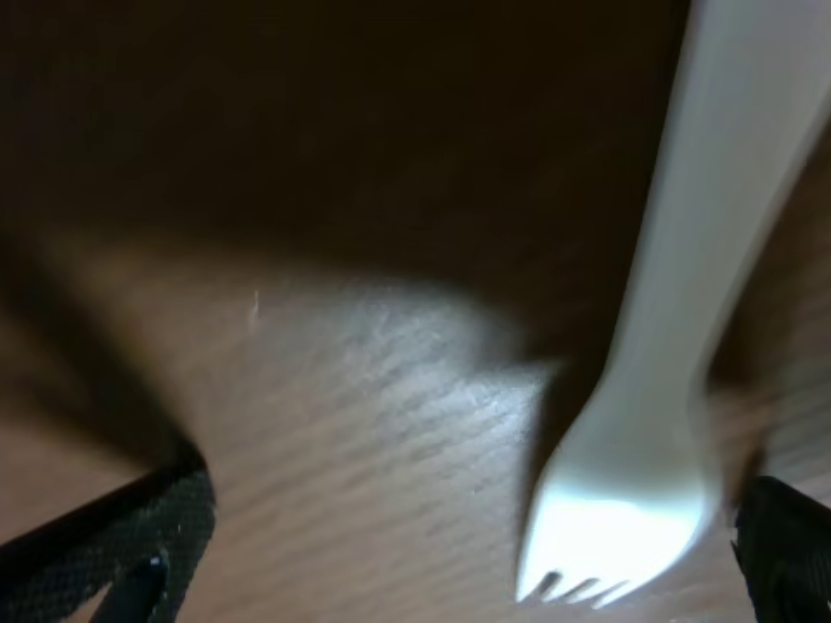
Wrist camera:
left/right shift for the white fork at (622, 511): right 3 centimetres
